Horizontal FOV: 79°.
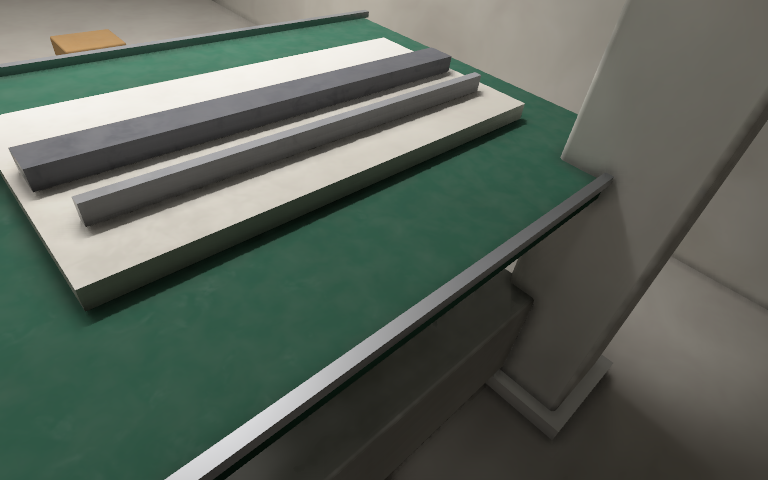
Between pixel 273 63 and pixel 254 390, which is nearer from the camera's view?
pixel 254 390

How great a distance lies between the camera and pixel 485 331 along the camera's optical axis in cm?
114.6

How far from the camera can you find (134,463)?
46.4 cm

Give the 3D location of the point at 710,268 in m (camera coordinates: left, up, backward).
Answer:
(-1.381, -0.121, -1.983)

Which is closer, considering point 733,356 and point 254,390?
point 254,390

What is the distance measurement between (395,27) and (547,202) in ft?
7.061

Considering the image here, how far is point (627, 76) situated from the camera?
0.871 metres

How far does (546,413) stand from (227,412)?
43.93 inches

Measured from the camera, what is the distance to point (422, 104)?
1039 mm

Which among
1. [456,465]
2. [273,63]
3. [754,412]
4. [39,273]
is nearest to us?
[39,273]

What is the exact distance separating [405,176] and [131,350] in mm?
553

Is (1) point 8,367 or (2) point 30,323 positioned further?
(2) point 30,323

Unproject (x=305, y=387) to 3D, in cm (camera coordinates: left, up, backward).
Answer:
(8.8, -16.5, -52.6)

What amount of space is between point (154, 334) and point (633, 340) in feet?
5.366

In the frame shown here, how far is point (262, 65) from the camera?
1.132 meters

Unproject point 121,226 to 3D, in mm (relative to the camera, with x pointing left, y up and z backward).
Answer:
(368, 19, -657)

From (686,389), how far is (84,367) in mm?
1719

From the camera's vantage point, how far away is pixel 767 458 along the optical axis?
139.6cm

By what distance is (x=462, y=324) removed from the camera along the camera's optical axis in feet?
3.787

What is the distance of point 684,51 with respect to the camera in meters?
0.792

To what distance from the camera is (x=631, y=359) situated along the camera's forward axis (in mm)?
1618

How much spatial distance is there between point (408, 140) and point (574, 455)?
102.9 centimetres

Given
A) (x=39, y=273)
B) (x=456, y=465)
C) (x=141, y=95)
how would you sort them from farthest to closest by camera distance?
(x=456, y=465), (x=141, y=95), (x=39, y=273)
